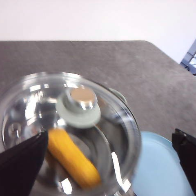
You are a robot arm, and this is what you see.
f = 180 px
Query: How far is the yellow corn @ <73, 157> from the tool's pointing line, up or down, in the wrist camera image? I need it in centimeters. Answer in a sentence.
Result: To bring the jaws onto the yellow corn @ <73, 157> vertically in the wrist view, the gripper should travel 13.1 centimeters down.
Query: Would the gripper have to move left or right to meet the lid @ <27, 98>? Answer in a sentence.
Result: The lid @ <27, 98> lies to the gripper's left.
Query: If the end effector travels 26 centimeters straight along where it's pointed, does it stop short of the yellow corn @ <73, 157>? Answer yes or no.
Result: No.
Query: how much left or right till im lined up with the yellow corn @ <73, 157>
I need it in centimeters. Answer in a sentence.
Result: The side offset from the fingertips to the yellow corn @ <73, 157> works out to 6.3 centimeters to the left.
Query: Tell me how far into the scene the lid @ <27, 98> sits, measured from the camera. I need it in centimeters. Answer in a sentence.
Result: From where the picture was taken, the lid @ <27, 98> is about 32.7 centimeters away.
